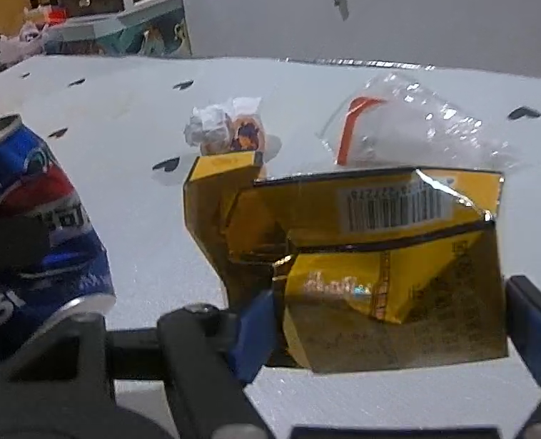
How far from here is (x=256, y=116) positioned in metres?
0.43

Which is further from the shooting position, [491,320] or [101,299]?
[101,299]

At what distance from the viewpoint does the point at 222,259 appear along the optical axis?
0.455 ft

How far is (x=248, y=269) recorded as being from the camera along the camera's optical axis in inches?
5.37

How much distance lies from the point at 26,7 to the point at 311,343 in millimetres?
1838

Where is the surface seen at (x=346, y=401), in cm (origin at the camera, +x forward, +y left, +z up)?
(22.4, -3.0, -8.1)

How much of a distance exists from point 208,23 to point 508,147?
1.25 meters

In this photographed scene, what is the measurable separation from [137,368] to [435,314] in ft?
0.22

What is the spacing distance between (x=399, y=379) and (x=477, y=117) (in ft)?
0.89

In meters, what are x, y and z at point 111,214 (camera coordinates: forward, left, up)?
(0.420, 0.130, 0.001)

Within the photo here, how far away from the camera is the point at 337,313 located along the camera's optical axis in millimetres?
122

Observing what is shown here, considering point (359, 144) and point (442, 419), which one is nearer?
point (442, 419)

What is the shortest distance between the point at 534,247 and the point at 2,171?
26.7cm

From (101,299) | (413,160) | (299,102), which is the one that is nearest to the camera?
(101,299)

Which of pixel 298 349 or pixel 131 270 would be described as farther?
pixel 131 270

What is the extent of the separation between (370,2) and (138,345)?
1.13 meters

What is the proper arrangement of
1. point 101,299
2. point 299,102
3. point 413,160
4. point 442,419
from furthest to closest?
point 299,102 → point 413,160 → point 101,299 → point 442,419

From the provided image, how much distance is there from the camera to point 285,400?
0.23 meters

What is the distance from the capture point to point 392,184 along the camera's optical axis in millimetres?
122

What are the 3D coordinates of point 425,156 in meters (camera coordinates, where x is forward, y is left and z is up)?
(0.335, -0.100, 0.041)

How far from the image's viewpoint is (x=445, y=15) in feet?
3.23

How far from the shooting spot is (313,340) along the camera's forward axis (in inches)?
4.96

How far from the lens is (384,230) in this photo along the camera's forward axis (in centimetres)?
12.3
